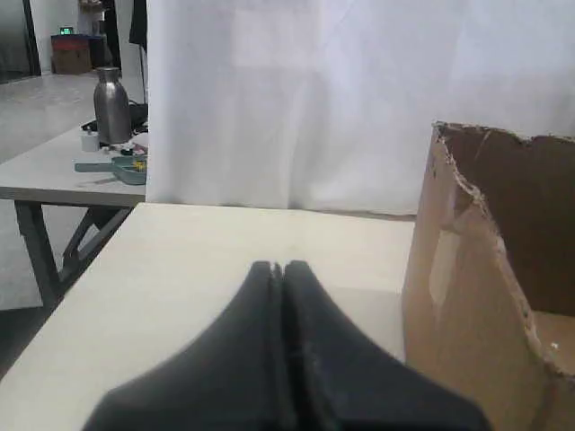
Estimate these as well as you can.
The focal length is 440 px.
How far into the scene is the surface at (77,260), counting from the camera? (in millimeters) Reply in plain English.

From where the picture was taken, the surface at (77,260) is about 985 millimeters away.

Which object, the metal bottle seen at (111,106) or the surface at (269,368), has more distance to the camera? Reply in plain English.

Seen from the camera, of the metal bottle seen at (111,106) and the surface at (269,368) the further one is the metal bottle seen at (111,106).

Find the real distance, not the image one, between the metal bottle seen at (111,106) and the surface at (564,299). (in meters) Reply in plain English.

A string stretched from the metal bottle seen at (111,106) to the surface at (564,299) would measure 1.009 meters.

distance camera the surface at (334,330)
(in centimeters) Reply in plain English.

The surface at (334,330) sits 8.2 centimeters from the camera.

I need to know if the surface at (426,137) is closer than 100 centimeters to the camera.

Yes.

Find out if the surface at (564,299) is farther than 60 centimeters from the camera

No.

